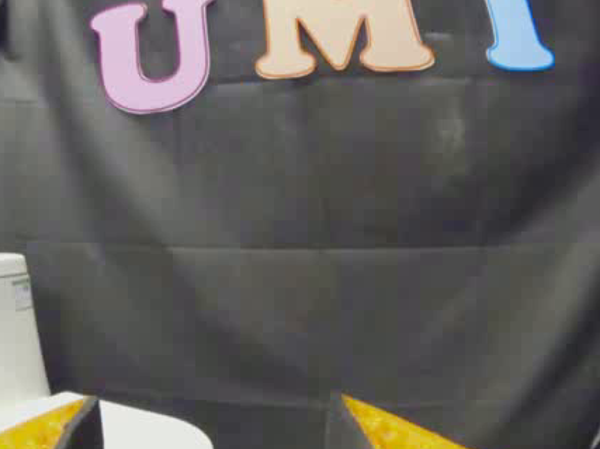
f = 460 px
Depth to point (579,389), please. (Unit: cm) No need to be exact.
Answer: About 75 cm.
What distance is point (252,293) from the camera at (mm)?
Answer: About 841 mm.
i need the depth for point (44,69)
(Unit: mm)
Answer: About 870 mm.
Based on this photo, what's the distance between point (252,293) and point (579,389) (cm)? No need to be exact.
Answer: About 71 cm.
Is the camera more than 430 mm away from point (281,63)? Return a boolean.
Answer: True
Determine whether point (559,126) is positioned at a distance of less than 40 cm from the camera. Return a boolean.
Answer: False
